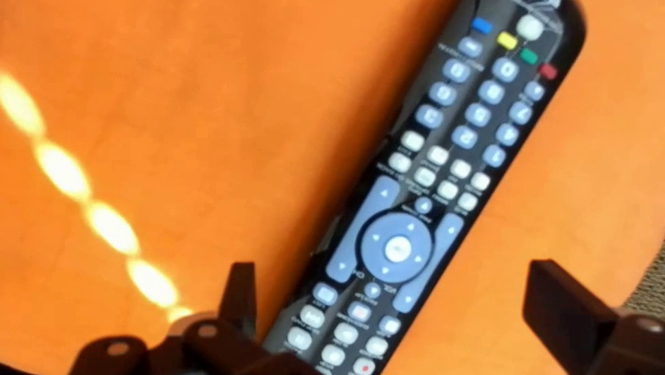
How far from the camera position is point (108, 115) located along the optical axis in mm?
170

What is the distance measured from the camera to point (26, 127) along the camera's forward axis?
17.0 centimetres

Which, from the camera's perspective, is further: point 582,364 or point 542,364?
point 542,364

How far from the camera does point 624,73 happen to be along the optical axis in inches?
8.05

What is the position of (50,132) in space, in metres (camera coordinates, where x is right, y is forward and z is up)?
(-0.099, 0.171, 0.019)

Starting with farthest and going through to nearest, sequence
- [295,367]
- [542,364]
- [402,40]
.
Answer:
1. [542,364]
2. [402,40]
3. [295,367]

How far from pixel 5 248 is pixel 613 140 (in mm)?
241

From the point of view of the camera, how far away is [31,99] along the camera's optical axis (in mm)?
169

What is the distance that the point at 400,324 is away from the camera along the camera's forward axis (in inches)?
7.37

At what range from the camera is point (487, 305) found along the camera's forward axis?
0.707 ft

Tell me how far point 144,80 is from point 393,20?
0.292 feet

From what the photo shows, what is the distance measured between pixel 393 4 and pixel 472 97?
0.141 ft

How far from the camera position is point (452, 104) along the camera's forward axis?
6.90 inches

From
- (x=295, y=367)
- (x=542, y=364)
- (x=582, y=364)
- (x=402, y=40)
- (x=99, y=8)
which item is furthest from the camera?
(x=542, y=364)

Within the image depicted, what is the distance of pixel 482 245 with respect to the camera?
206 millimetres

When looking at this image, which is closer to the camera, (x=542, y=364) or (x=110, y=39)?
(x=110, y=39)

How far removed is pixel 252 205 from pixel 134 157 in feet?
0.147

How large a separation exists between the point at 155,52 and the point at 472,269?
5.76 inches

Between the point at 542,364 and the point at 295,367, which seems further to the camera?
the point at 542,364

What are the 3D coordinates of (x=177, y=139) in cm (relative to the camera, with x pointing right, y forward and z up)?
(-5.4, 17.4, 1.7)

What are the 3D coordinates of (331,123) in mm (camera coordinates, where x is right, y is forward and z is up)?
(-1, 183, 23)

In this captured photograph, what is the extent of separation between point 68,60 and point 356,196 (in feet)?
0.353

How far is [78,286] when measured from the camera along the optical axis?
0.607ft
